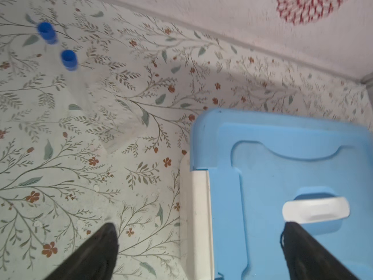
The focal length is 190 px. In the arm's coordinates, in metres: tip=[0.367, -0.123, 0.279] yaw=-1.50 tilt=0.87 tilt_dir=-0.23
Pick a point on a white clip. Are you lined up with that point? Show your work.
White clip: at (198, 221)
Where the gripper would land if lowered straight down: (148, 210)
Offset right in the picture ~ 0.033 m
Offset up in the picture ~ -0.005 m
Picture right, in the arm's axes = (cos(yaw), sin(yaw)) = (cos(-1.50), sin(-1.50)) = (0.071, -0.997)
Picture up, in the arm's axes = (-sin(yaw), cos(yaw)) = (0.997, 0.071)
Move = offset right * picture right + offset up * picture up = 0.033 * (0.071, -0.997) + (-0.005) * (0.997, 0.071) = (-0.003, -0.033) m
Target = tip + move = (0.367, -0.123) + (-0.003, -0.033) = (0.364, -0.156) m
Distance to move = sqrt((-0.003)**2 + (-0.033)**2) = 0.033 m
Lined up (within 0.02 m)? 0.033 >= 0.02, so no
